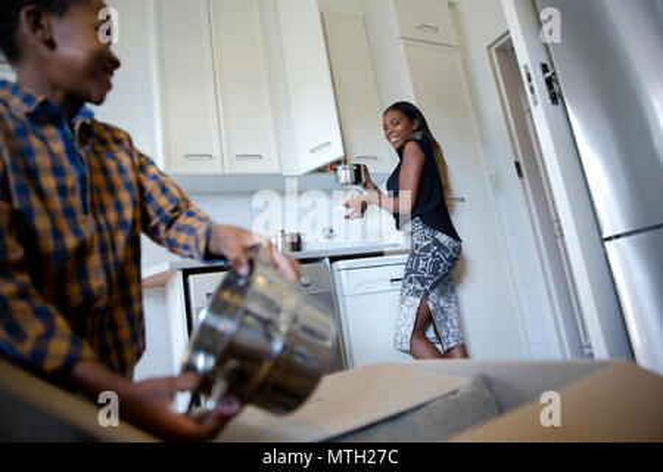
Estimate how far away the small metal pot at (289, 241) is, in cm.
203.3
